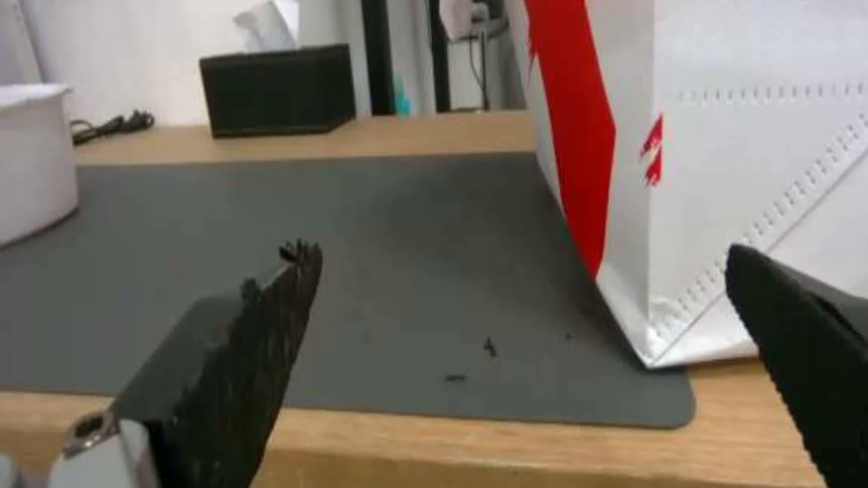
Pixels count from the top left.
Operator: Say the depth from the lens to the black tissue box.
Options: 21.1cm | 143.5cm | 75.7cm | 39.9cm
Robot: 75.7cm
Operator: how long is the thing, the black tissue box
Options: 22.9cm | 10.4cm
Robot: 22.9cm
